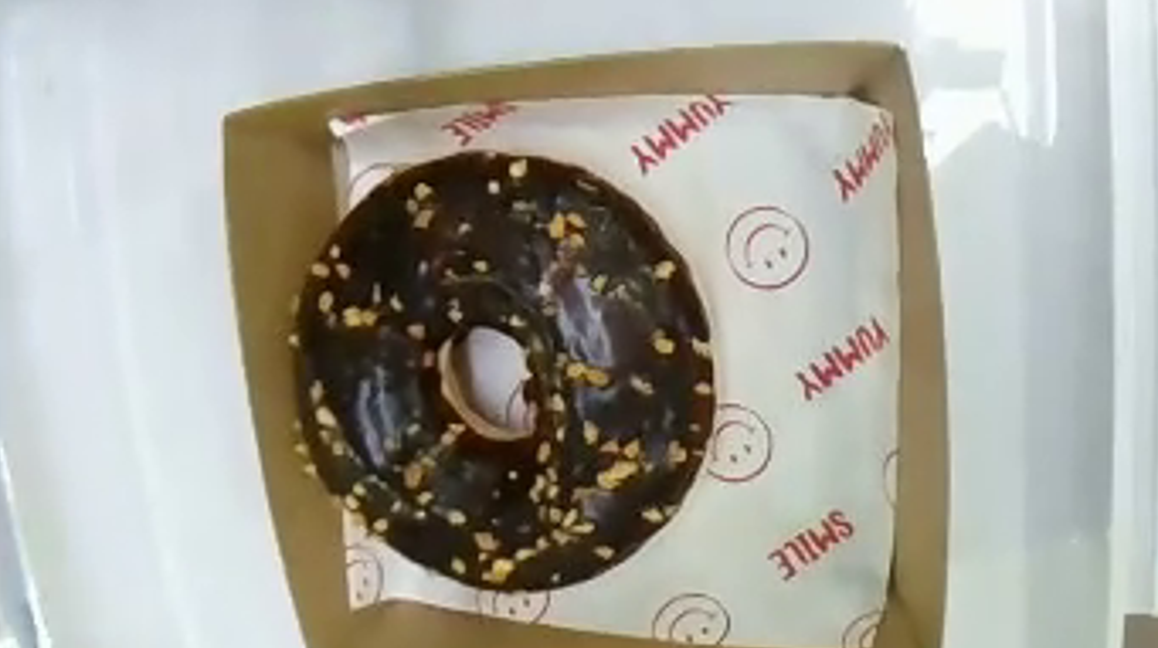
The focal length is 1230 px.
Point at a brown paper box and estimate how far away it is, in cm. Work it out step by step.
Position in the image: (280, 174)
Endpoints: (252, 402), (943, 359)
Span in the image = √((943 − 252)² + (402 − 359)²) = 692 px
Actual span ≈ 14.9 cm
Depth = focal length × actual span / span in the image = 1230 × 14.9 / 692 = 26.5 cm
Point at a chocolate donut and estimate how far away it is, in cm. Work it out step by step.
Position in the image: (521, 249)
Endpoints: (489, 155), (520, 588)
Span in the image = √((520 − 489)² + (588 − 155)²) = 434 px
Actual span ≈ 8.9 cm
Depth = focal length × actual span / span in the image = 1230 × 8.9 / 434 = 25.2 cm
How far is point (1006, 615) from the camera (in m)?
0.274
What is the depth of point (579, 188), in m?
0.237
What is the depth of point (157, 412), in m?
0.292
